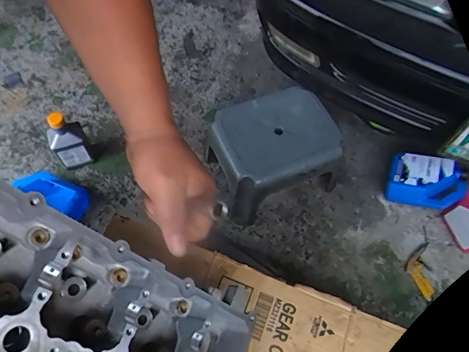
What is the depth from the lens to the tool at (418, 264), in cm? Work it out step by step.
Edges: (422, 226), (431, 300)
True size parallel to the image plane ~ 22.3 cm
Size in the image = sqrt((431 - 422)**2 + (300 - 226)**2) = 75 px
Focal length ~ 370 px
Depth = focal length * true size / size in the image = 370 * 22.3 / 75 = 110.0 cm
